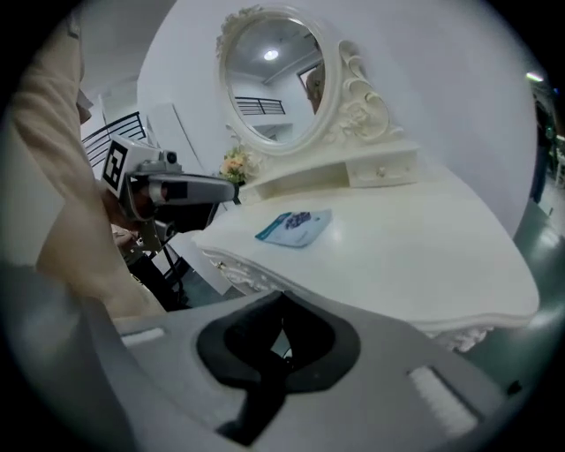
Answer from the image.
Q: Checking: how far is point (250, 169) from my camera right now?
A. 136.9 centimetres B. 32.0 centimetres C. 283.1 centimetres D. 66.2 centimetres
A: D
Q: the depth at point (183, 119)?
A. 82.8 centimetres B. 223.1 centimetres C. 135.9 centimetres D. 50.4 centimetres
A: A
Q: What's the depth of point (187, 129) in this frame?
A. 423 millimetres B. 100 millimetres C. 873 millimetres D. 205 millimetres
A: C
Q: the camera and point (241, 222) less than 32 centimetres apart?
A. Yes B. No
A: B
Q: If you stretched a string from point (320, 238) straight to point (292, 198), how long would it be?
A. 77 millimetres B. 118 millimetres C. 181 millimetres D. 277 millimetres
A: D
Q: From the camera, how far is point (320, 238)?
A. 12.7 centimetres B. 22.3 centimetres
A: B
